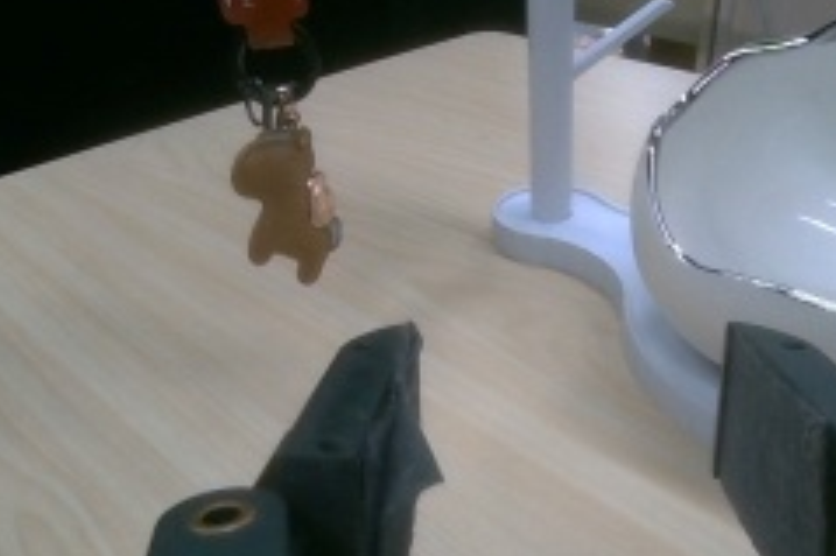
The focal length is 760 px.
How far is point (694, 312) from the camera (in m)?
0.23
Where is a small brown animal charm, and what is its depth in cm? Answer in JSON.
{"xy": [274, 176], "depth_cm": 24.0}
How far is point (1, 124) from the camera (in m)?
0.52
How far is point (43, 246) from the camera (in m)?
0.38
